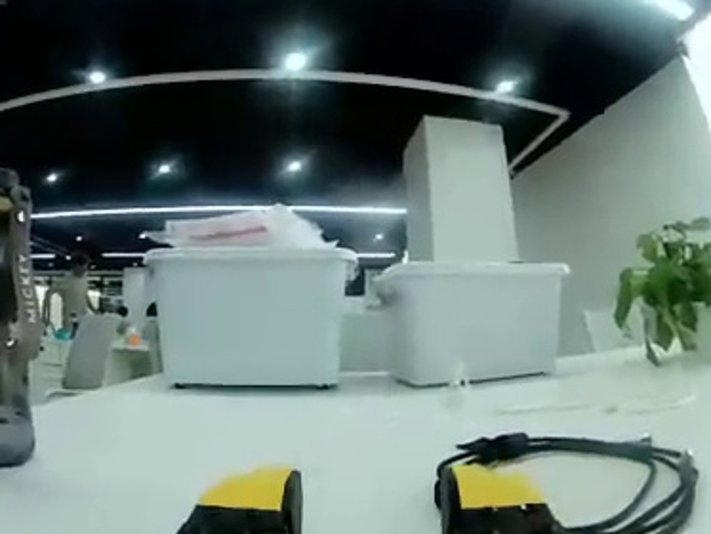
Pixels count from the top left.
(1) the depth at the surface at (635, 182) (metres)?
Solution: 2.61 metres.
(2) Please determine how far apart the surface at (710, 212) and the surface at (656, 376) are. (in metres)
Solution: 2.24 metres.
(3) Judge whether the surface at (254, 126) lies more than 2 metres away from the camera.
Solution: Yep.
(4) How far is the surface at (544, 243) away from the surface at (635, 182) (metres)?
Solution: 1.49 metres.
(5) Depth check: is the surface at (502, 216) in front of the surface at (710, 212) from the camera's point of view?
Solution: Nope.
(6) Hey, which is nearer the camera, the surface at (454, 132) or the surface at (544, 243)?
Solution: The surface at (454, 132).
